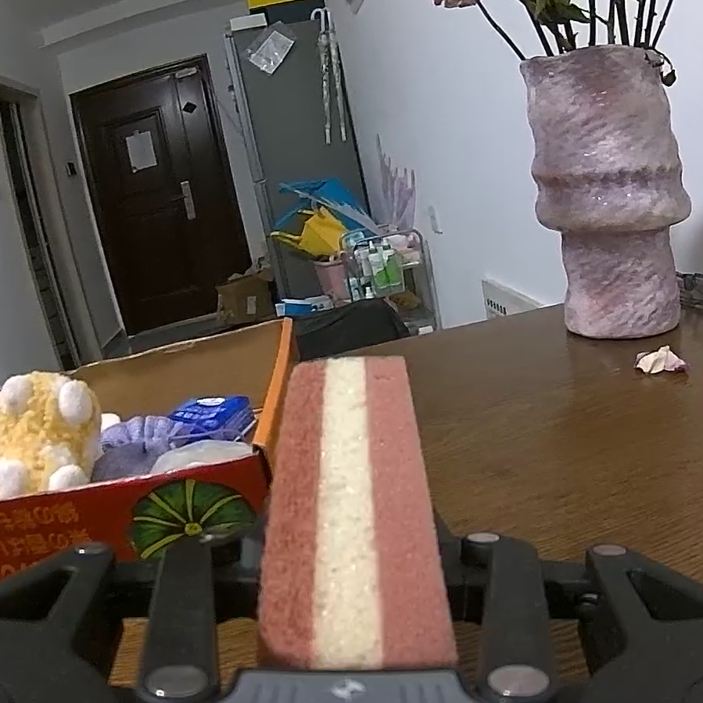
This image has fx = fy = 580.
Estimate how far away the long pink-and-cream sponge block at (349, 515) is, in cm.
10.1
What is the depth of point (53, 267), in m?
3.52
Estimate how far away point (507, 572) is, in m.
0.09
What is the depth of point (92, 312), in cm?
399.9
